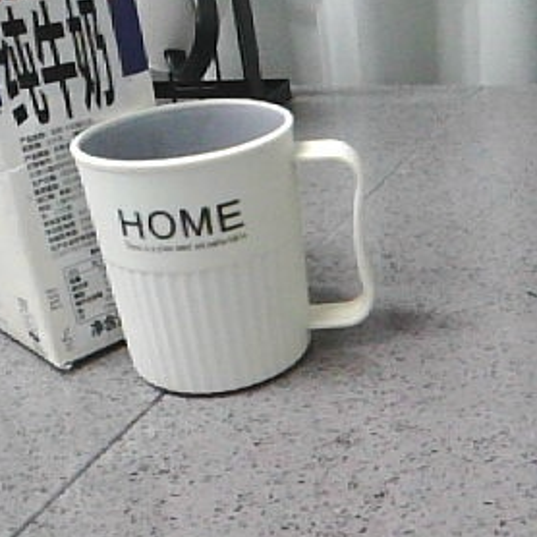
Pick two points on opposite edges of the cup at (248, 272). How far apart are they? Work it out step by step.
Physical size ~ 11.2 cm
Endpoints: (200, 101), (278, 374)
Size in the image = sqrt((278 - 200)**2 + (374 - 101)**2) = 284 px
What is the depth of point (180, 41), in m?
0.628
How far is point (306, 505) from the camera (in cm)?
30.9
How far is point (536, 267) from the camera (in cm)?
45.0
